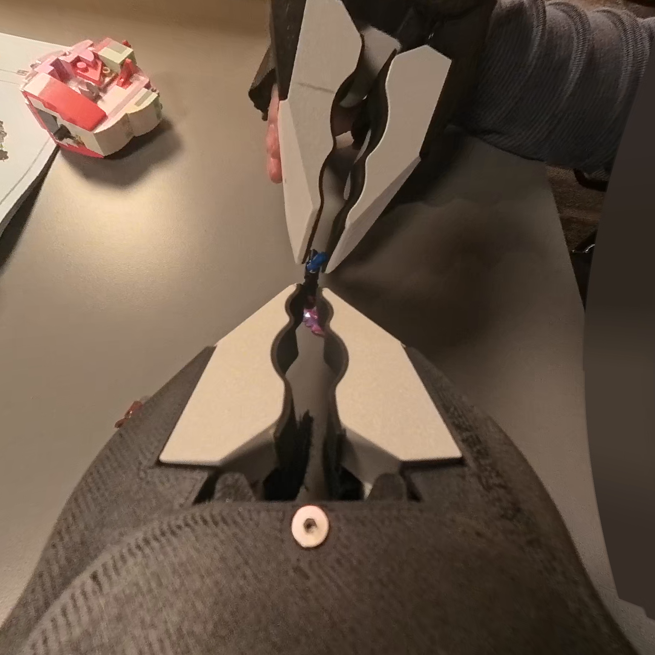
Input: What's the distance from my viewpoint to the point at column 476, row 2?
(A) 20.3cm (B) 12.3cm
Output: B
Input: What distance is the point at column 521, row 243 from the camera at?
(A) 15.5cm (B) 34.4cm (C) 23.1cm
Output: C
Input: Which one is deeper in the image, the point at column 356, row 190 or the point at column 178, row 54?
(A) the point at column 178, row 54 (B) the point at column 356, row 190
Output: A
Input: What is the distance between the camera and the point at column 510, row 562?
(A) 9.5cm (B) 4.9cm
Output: B
